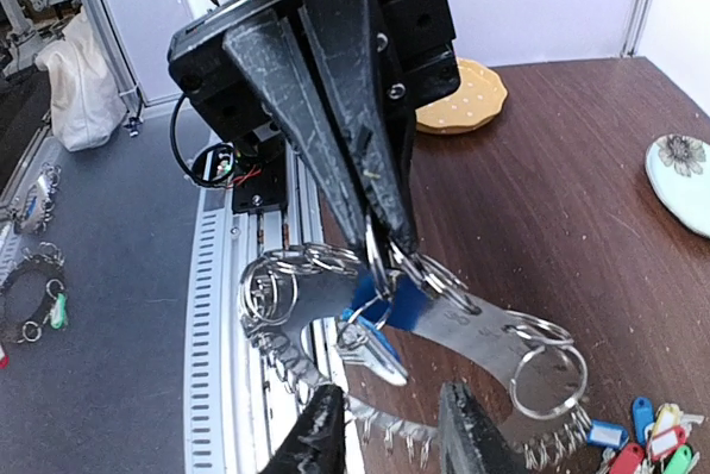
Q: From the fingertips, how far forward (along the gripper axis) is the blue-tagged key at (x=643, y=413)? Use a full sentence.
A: To be level with the blue-tagged key at (x=643, y=413), the gripper must still advance 10.9 cm.
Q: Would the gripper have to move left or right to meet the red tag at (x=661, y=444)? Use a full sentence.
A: To reach the red tag at (x=661, y=444), the hand has to go right.
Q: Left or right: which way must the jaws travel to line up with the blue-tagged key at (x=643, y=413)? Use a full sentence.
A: The lateral correction needed for the blue-tagged key at (x=643, y=413) is to the right.
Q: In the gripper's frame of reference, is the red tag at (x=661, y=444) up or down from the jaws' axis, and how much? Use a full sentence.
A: The gripper's vertical error to the red tag at (x=661, y=444), expressed in its own frame, is 22.5 cm down.
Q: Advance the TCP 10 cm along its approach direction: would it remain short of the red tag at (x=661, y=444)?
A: nope
